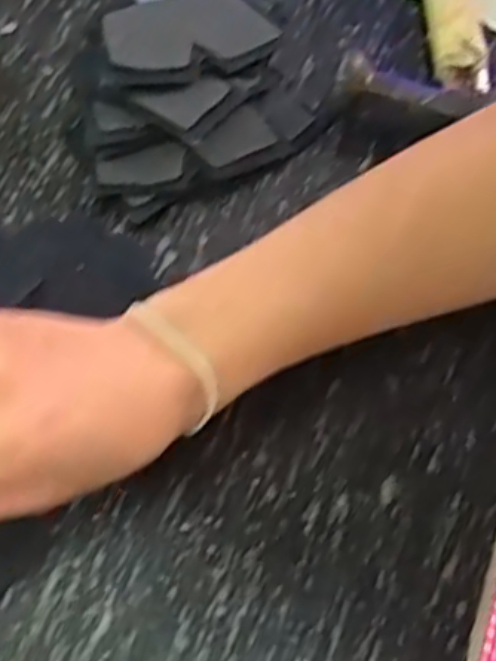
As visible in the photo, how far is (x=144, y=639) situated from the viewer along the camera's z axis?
0.32m

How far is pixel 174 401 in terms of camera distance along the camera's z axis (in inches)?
12.00

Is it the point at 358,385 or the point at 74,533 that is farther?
the point at 358,385

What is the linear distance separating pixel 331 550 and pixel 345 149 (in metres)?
0.22

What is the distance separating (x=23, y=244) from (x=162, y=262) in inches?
2.58

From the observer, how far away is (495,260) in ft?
1.19

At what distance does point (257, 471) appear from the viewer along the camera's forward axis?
360mm

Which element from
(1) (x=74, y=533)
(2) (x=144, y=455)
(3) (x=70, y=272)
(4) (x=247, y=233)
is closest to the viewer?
(2) (x=144, y=455)

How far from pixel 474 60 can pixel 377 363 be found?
167 millimetres

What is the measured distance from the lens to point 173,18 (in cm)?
43.0

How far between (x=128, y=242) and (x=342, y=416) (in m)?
0.13

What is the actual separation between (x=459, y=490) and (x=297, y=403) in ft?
0.26

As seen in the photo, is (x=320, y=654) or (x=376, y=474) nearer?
(x=320, y=654)

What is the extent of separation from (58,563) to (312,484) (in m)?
0.11

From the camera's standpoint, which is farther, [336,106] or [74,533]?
[336,106]

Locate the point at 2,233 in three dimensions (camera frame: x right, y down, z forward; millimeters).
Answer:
(-117, -46, 394)

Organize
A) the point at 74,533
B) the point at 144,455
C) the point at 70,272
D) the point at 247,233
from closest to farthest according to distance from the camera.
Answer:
the point at 144,455 → the point at 74,533 → the point at 70,272 → the point at 247,233

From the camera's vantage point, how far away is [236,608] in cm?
33.1

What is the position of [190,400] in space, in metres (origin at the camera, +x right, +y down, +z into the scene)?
(-0.021, 0.026, 0.310)

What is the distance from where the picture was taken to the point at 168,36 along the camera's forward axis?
1.387 ft

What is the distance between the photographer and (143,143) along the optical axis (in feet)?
1.32

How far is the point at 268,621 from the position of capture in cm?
33.0

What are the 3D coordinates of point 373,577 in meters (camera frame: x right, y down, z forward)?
(0.051, 0.101, 0.343)
